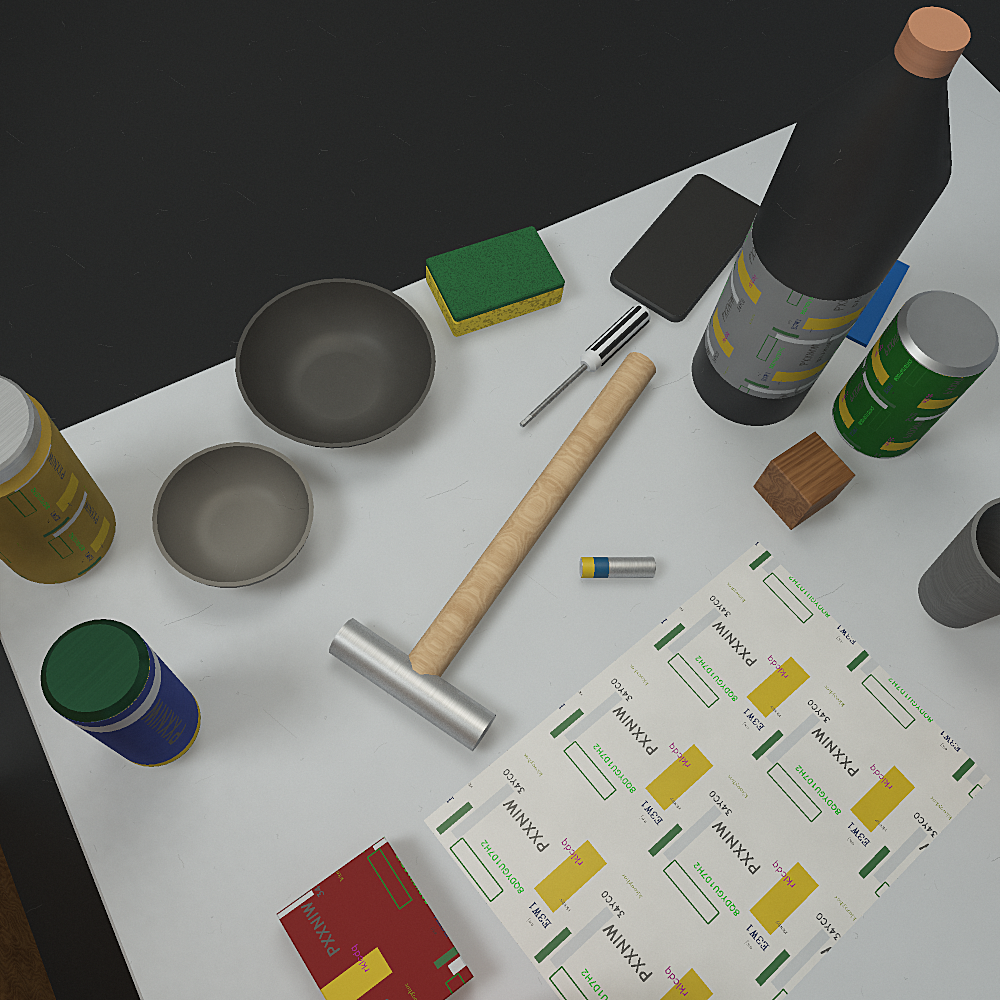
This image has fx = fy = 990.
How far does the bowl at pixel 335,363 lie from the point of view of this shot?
Around 28.8 inches.
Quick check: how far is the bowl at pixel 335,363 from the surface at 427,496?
Approximately 5.0 inches.
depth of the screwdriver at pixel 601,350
It's about 29.0 inches away.
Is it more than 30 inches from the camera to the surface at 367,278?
yes
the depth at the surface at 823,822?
The depth is 24.4 inches.
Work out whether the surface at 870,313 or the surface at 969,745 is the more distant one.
That would be the surface at 870,313.
